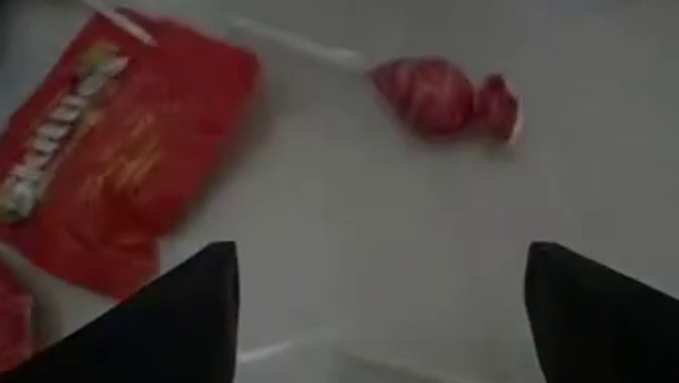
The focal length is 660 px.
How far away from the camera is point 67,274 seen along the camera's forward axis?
0.602ft

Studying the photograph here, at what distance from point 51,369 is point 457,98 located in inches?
5.30

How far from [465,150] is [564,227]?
3.4 cm

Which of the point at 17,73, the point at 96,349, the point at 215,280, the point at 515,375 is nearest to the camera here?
the point at 96,349

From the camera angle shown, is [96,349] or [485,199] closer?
[96,349]

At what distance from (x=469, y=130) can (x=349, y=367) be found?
72mm

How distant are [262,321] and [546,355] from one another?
9.4 centimetres

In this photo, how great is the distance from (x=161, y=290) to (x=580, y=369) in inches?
2.22

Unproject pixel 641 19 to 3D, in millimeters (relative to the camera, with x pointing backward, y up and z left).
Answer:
(-192, 51, -89)

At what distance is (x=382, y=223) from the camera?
18.3 centimetres

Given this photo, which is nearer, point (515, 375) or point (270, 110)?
point (515, 375)

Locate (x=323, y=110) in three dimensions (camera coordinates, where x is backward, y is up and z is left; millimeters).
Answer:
(-196, 24, 5)

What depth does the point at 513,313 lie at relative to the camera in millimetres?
170

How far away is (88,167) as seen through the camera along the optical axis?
185 mm

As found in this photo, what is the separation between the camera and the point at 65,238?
18.2 cm

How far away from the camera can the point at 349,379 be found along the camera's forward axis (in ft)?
0.559

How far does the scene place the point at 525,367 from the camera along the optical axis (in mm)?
166

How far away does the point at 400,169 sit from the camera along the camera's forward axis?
0.614ft

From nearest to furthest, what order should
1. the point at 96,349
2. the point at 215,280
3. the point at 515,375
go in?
the point at 96,349, the point at 215,280, the point at 515,375

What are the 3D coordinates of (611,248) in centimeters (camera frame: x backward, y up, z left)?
(-17.3, -1.5, -7.0)

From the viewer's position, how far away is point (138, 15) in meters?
0.211

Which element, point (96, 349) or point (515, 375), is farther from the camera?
point (515, 375)
